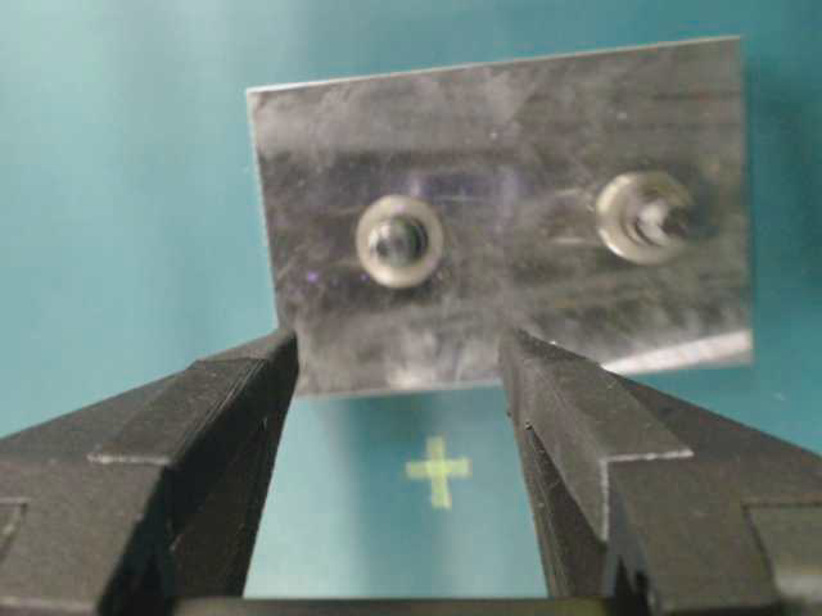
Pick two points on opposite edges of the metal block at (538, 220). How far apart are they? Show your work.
True span ≈ 14.9 cm
Endpoints: (269, 247), (749, 199)
Span in the image = sqrt((749 - 269)^2 + (247 - 199)^2) = 482 px
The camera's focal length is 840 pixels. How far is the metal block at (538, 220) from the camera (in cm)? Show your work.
Depth = focal length * true span / span in the image = 840 * 14.9 / 482 = 26.0 cm
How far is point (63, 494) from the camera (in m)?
0.083
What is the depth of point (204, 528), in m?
0.120
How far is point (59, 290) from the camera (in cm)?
29.9
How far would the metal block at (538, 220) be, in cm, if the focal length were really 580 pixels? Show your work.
Depth = focal length * true span / span in the image = 580 * 14.9 / 482 = 17.9 cm
